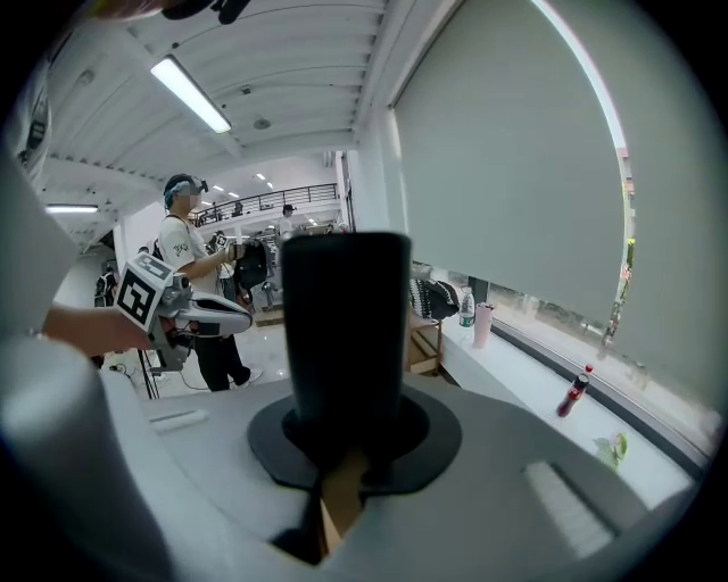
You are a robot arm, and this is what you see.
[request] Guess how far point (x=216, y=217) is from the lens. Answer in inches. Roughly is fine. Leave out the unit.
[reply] 228
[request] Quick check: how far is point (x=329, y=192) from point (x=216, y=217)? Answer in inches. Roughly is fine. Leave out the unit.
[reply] 199
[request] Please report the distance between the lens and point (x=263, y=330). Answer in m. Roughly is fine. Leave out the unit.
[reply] 2.23
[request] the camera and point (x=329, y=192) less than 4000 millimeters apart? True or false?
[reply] false
